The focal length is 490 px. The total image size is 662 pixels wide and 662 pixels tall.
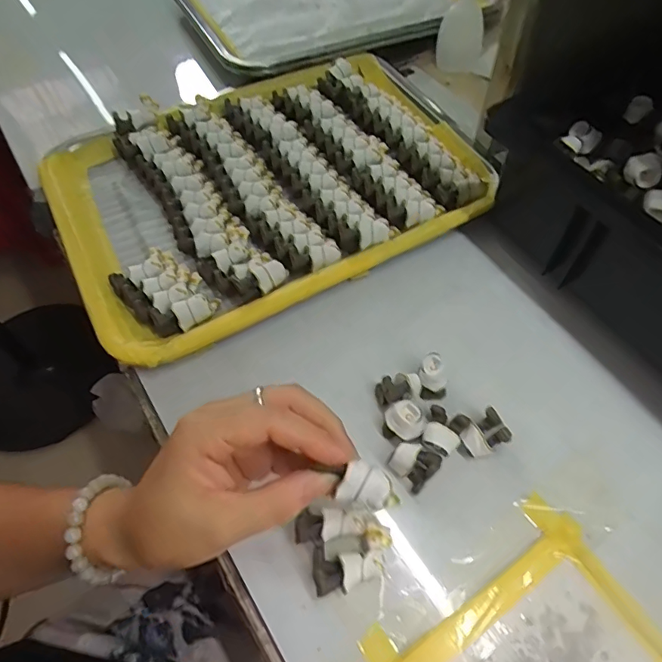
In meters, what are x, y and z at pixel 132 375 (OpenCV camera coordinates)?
(-0.142, 0.032, 0.353)

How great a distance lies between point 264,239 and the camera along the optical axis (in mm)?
385

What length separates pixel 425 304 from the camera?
0.386 meters

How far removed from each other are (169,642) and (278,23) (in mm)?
628

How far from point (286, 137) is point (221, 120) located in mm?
78

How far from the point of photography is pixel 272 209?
39.7cm

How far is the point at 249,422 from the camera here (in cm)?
22.0

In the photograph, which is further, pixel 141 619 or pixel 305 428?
pixel 141 619

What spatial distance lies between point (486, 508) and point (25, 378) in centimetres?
147.7

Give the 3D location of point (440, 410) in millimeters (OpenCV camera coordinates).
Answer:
(70, 51, 314)

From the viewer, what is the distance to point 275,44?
547 millimetres

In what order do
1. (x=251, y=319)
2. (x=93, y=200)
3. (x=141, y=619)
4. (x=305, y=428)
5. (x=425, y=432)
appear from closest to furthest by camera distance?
(x=305, y=428), (x=425, y=432), (x=251, y=319), (x=141, y=619), (x=93, y=200)

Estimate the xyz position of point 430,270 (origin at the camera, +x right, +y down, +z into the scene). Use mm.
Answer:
(78, -47, 388)

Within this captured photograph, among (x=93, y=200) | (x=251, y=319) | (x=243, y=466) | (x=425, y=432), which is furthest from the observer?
(x=93, y=200)

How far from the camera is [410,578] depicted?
27.3 centimetres

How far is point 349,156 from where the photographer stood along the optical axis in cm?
42.9

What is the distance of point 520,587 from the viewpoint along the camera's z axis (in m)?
0.268

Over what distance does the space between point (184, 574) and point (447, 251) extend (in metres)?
0.359

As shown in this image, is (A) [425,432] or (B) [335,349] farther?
(B) [335,349]

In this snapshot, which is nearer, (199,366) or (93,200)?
(199,366)

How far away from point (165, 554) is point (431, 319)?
25.0 cm

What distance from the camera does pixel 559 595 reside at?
0.873ft

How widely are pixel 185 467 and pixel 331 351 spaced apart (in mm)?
173
